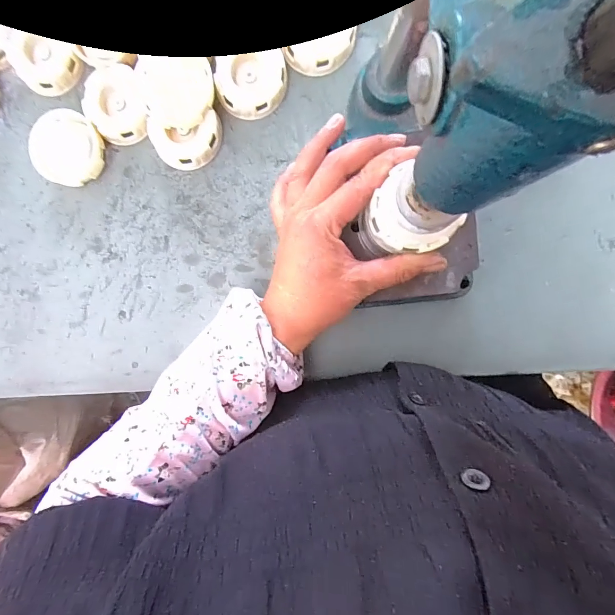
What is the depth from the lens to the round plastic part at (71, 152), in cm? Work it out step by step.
Edges: (66, 108), (66, 186)
Physical span parallel to the image plane ~ 7.3 cm
Span in the image = 186 - 108 = 78 px
Focal length ~ 360 px
Distance = focal length * physical span / span in the image = 360 * 7.3 / 78 = 33.7 cm
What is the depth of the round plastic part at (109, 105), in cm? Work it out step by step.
Edges: (115, 63), (115, 145)
Physical span parallel to the image plane ~ 7.5 cm
Span in the image = 145 - 63 = 82 px
Distance = focal length * physical span / span in the image = 360 * 7.5 / 82 = 32.9 cm
